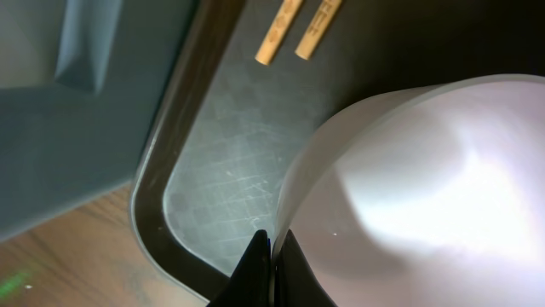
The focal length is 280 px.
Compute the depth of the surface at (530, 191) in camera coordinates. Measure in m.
Around 0.109 m.
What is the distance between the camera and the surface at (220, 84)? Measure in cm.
Around 14.8 cm.
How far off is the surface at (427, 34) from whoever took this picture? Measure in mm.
Around 122 mm.
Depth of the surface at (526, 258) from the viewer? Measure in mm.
Around 113 mm.
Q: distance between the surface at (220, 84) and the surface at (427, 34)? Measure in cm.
Around 10.2 cm.
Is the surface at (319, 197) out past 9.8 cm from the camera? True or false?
True.
